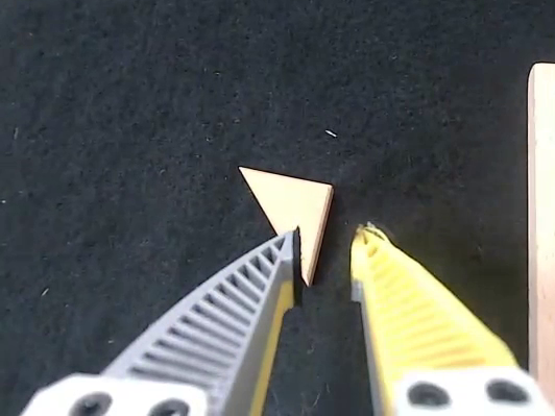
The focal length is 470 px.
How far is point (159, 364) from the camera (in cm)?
8.1
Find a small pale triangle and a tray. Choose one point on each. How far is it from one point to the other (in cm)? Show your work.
Small pale triangle: at (292, 208), depth: about 16.3 cm
Tray: at (541, 227), depth: about 15.2 cm
Difference in the image plane: about 8.0 cm
Depth difference = 16.3 - 15.2 = 1.1 cm
Total distance = sqrt(difference in the image plane^2 + depth difference^2) = sqrt(8.0^2 + 1.1^2) = 8.1 cm
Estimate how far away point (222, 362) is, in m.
0.082
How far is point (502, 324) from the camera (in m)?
0.146
